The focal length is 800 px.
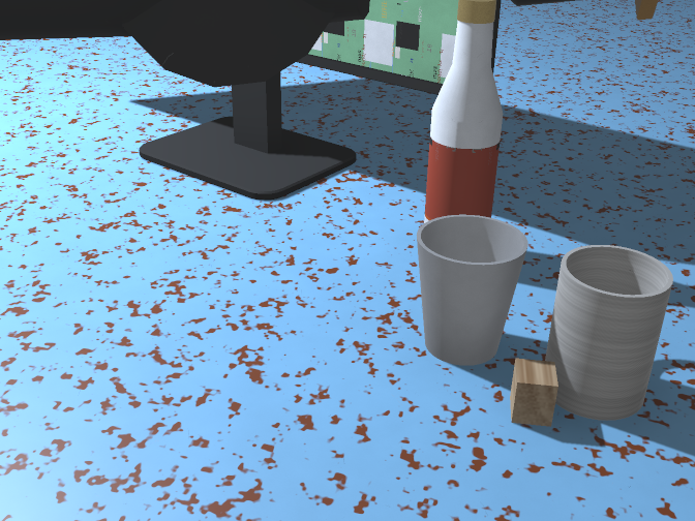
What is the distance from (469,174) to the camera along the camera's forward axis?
676mm

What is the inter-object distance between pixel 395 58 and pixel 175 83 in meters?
0.553

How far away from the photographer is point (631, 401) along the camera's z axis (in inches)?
21.13

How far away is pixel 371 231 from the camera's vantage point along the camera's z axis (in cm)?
78.7

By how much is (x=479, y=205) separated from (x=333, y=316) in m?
0.163

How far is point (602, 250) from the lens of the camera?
55.4cm

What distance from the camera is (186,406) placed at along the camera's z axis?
1.790 ft

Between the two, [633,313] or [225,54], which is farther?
[633,313]

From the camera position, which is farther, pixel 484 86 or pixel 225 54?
pixel 484 86

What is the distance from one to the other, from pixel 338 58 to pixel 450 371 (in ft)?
1.219

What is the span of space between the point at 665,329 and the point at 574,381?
14.9cm

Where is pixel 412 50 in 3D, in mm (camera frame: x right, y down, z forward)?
(61, -197, 751)

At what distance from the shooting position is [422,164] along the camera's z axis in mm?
944

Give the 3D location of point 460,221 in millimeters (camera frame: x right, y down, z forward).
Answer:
(86, -29, 607)

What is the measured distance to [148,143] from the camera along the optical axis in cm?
96.2

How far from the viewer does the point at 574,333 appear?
52.2 centimetres
